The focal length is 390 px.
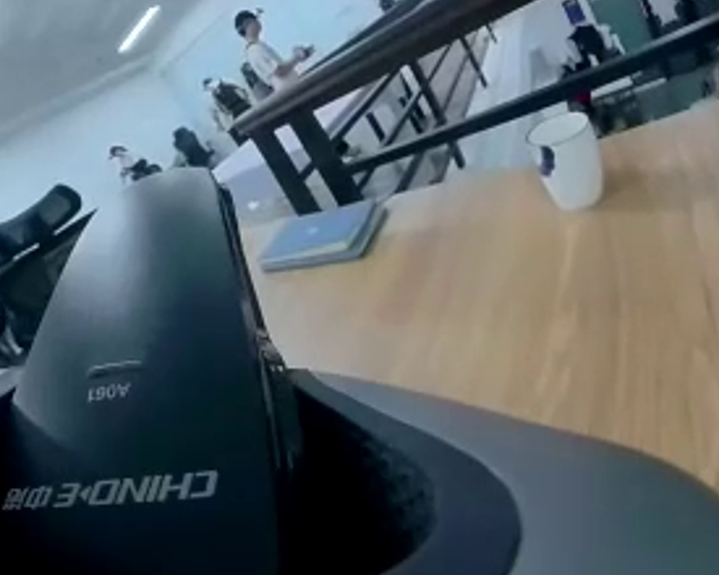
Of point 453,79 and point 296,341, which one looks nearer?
point 296,341

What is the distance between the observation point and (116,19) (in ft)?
12.79

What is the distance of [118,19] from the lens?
154.45 inches

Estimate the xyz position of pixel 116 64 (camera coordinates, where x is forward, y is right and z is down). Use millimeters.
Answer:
(4391, -3355, -3265)

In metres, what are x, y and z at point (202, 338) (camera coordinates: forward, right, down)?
(0.097, -0.038, 0.014)

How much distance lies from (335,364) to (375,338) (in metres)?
0.05

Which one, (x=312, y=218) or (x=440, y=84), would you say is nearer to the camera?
(x=312, y=218)

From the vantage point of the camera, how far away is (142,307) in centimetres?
9.8

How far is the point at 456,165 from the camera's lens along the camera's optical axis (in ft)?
7.20

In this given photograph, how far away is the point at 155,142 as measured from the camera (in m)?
4.89

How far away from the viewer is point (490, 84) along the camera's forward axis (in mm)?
2938

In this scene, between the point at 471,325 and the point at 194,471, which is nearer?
the point at 194,471

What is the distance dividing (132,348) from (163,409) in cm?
2.0

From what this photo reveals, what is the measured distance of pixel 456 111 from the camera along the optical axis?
235.2cm

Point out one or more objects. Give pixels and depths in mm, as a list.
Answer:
- black glossy plastic telephone handset [137, 367]: 89 mm

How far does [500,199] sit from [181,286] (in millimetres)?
572

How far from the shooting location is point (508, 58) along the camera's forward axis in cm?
324.2

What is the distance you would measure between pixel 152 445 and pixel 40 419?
0.099 ft
